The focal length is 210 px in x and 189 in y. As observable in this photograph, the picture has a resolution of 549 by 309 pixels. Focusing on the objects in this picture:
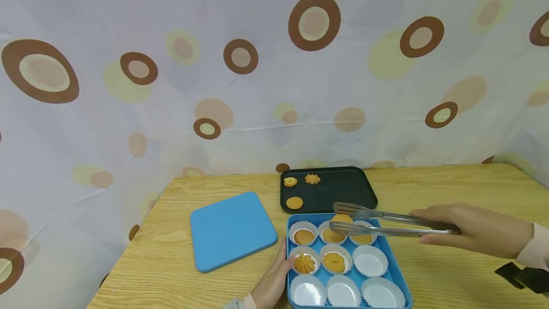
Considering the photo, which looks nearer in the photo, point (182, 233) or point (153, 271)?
point (153, 271)

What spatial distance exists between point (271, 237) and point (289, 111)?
333 mm

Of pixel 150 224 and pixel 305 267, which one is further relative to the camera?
pixel 150 224

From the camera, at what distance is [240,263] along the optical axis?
1.449ft

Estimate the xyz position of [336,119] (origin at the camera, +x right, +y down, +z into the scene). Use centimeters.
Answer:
(17.1, -10.1, 53.9)

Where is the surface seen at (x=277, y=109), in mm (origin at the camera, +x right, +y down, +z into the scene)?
(20, -126, 530)

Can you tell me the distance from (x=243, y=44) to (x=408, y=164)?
0.56 meters

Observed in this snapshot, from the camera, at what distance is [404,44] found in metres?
0.42

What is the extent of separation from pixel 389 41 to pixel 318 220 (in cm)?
42.8

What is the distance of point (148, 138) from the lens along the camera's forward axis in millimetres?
602

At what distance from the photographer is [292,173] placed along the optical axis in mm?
643

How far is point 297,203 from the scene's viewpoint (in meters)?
0.55

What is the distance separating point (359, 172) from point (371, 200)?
0.11m

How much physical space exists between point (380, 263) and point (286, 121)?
1.286ft

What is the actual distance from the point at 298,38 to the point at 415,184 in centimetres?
49.0

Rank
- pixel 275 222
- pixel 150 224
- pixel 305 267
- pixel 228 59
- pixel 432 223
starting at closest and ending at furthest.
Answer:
pixel 432 223, pixel 305 267, pixel 228 59, pixel 275 222, pixel 150 224

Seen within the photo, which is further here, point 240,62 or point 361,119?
point 361,119

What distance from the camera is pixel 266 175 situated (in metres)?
0.66

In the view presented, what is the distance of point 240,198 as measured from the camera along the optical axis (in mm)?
584

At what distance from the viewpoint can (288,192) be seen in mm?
584

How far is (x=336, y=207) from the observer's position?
1.350 ft

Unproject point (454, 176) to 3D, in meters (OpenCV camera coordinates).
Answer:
(0.485, 0.063, 0.557)

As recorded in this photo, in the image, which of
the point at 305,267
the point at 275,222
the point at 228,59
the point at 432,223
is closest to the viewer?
the point at 432,223
